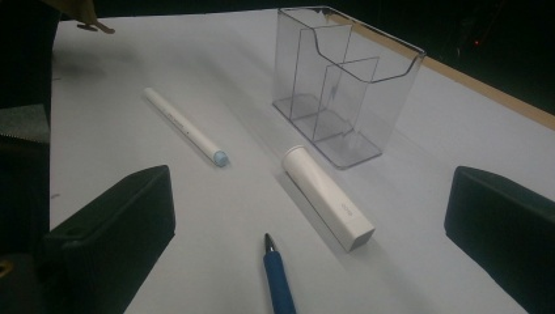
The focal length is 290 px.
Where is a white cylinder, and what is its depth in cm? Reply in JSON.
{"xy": [351, 228], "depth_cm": 18.5}
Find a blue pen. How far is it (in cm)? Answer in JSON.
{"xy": [282, 298], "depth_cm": 15.7}
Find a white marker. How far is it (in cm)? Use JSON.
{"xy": [212, 152], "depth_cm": 24.2}
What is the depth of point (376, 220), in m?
0.216
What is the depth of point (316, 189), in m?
0.208
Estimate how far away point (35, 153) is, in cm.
29.9
